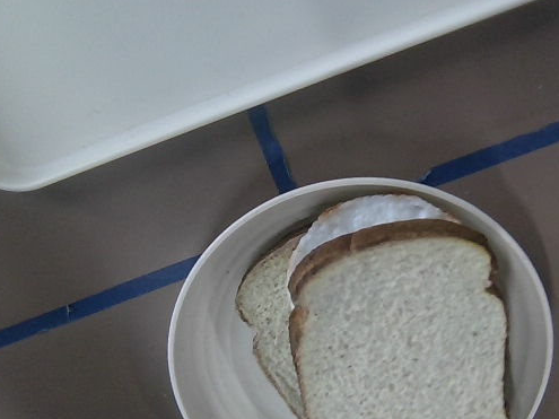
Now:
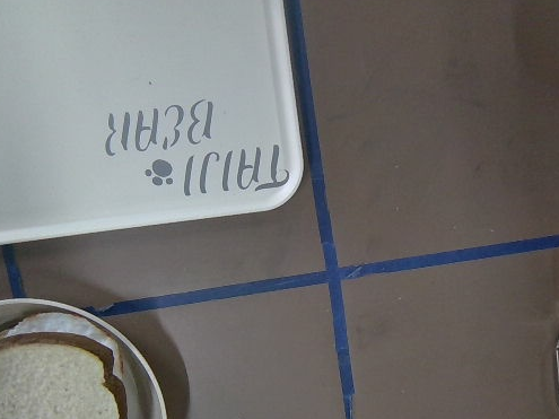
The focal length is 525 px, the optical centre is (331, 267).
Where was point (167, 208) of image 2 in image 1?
out of view
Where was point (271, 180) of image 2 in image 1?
out of view
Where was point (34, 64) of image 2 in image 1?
out of view
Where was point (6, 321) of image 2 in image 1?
[282, 228]
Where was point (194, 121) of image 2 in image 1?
out of view
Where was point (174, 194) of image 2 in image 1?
out of view
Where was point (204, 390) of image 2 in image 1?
out of view
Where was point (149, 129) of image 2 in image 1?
out of view
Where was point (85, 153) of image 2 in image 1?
out of view
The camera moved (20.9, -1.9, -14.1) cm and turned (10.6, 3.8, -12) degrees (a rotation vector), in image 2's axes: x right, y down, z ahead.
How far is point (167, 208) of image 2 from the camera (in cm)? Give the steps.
In image 1: out of view, so can't triangulate
Depth by eye ≈ 40.0 cm
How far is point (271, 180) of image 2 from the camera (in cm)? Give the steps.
In image 1: out of view, so can't triangulate
Depth by eye ≈ 40.0 cm
